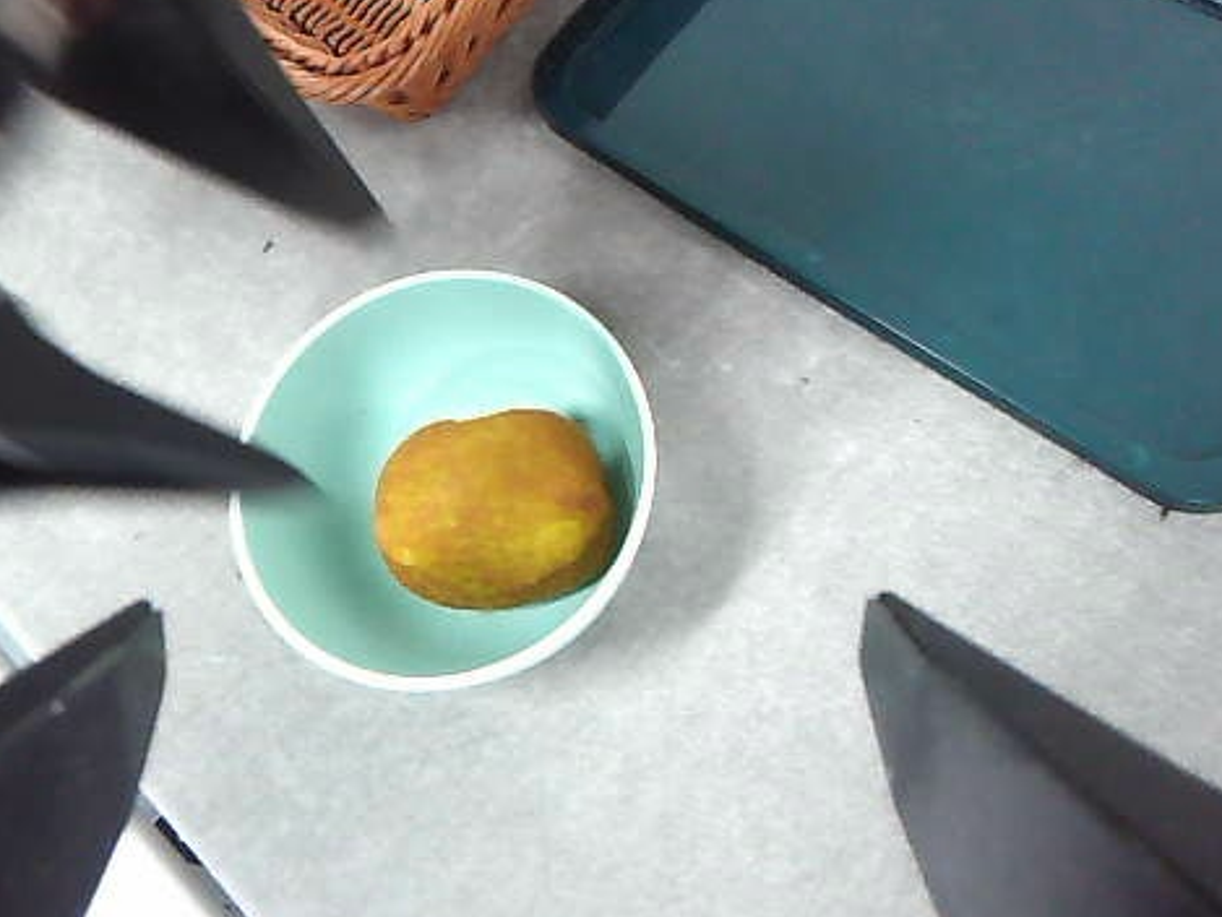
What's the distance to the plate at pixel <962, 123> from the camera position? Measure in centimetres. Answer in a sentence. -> The camera sees the plate at pixel <962, 123> at a depth of 38.4 centimetres.
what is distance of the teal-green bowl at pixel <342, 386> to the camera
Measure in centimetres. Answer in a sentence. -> The z-distance from the camera to the teal-green bowl at pixel <342, 386> is 36.1 centimetres.
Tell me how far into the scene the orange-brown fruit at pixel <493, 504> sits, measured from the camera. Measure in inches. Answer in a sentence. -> The orange-brown fruit at pixel <493, 504> appears at a camera distance of 12.6 inches.
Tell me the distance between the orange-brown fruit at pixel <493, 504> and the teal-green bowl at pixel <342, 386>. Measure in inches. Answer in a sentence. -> Measured in 3D, the distance from the orange-brown fruit at pixel <493, 504> to the teal-green bowl at pixel <342, 386> is 2.7 inches.
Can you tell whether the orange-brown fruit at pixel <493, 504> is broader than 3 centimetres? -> Yes
